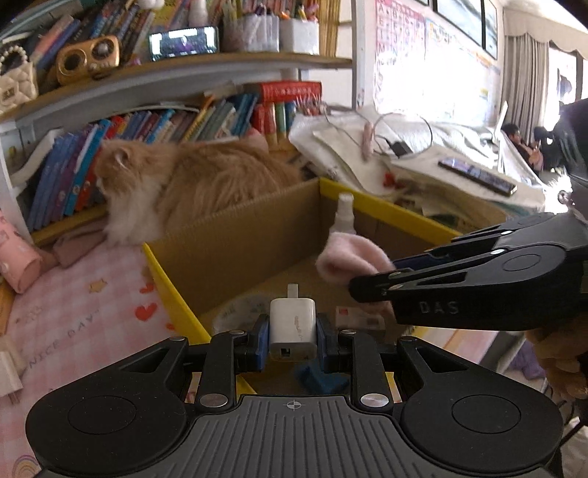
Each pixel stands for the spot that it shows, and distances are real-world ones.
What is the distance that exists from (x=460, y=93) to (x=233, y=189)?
2133 millimetres

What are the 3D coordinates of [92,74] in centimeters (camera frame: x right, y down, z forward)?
(-39.2, -34.5, 33.2)

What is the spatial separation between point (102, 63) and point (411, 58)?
148.3 centimetres

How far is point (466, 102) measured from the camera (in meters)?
1.67

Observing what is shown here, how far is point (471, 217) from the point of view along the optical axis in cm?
43.6

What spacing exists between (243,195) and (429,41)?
66.18 inches

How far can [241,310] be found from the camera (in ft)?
0.94

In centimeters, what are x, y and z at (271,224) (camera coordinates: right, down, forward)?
(-2.9, -3.4, 32.8)

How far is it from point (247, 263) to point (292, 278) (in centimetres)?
7.0

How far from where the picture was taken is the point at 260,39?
1.570 ft

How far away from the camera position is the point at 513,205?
33.1 centimetres

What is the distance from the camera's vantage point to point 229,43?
1.571 ft

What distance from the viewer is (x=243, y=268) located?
328 mm

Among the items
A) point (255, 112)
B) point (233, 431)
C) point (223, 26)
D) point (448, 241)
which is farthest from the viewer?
point (255, 112)

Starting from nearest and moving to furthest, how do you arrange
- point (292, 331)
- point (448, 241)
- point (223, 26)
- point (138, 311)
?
1. point (292, 331)
2. point (448, 241)
3. point (138, 311)
4. point (223, 26)

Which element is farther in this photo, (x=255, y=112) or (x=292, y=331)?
(x=255, y=112)

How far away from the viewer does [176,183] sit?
405mm

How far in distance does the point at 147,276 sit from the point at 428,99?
69.74 inches

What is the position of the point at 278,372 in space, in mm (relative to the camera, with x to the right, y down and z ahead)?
(-17, 115, 248)

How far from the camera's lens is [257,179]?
0.41 m

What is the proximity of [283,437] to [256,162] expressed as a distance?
1.393ft

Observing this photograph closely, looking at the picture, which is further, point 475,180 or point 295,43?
point 295,43

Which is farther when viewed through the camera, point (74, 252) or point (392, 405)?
point (74, 252)
